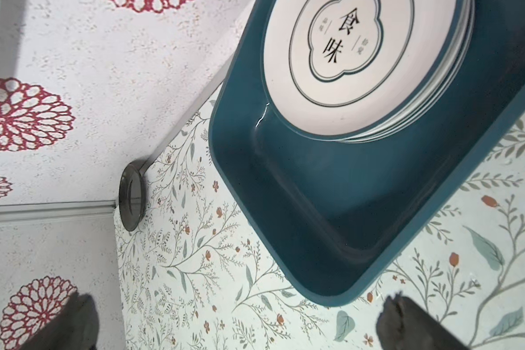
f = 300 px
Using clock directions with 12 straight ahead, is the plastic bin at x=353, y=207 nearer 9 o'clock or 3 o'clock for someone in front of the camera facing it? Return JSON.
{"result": "9 o'clock"}

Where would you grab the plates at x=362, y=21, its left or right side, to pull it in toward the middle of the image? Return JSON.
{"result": "left"}

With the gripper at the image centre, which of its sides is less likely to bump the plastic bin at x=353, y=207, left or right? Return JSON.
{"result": "left"}

